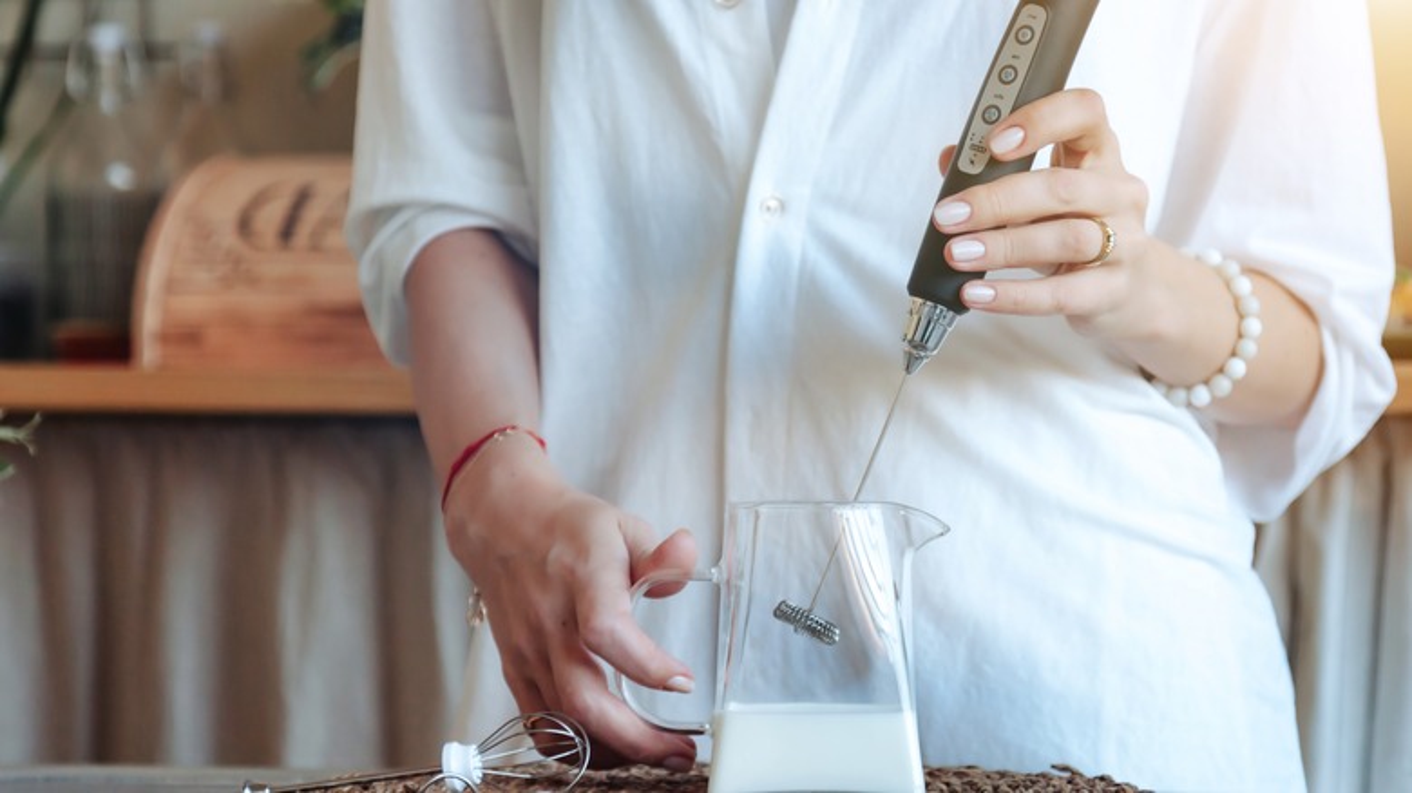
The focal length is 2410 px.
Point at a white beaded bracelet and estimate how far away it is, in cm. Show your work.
Pixel: (1237, 352)
Opposite edges: (1202, 406), (1239, 263)
Apparent span = √((1239 - 1202)² + (406 - 263)²) = 148 px
True span ≈ 6.5 cm
Depth = focal length × true span / apparent span = 2410 × 6.5 / 148 = 105.8 cm
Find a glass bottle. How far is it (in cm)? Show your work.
Pixel: (96, 200)
Opposite edges: (85, 359), (111, 22)
Apparent span = √((111 - 85)² + (359 - 22)²) = 338 px
True span ≈ 28.1 cm
Depth = focal length × true span / apparent span = 2410 × 28.1 / 338 = 200.4 cm
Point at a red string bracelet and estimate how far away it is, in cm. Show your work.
Pixel: (480, 448)
Opposite edges: (442, 486), (527, 428)
Apparent span = √((527 - 442)² + (486 - 428)²) = 103 px
True span ≈ 4.6 cm
Depth = focal length × true span / apparent span = 2410 × 4.6 / 103 = 107.6 cm
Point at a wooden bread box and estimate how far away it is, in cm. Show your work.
Pixel: (252, 270)
Opposite edges: (133, 330), (343, 225)
Apparent span = √((343 - 133)² + (330 - 225)²) = 235 px
True span ≈ 17.6 cm
Depth = focal length × true span / apparent span = 2410 × 17.6 / 235 = 180.5 cm
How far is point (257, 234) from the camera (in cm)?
182.1
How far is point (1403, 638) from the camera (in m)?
1.542
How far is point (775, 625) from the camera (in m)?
0.840
